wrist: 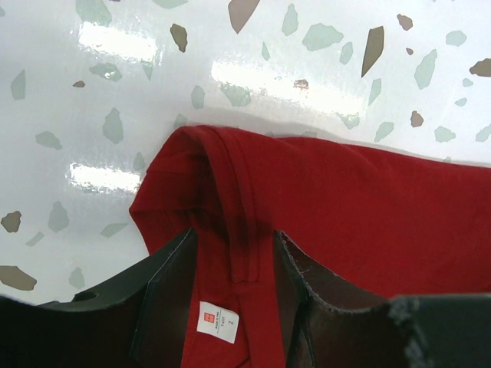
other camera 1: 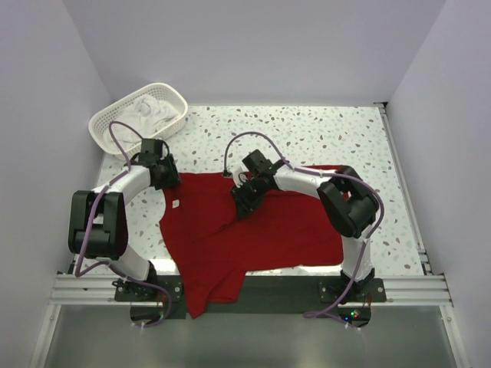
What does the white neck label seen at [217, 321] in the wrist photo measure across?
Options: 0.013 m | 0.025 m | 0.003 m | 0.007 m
0.025 m
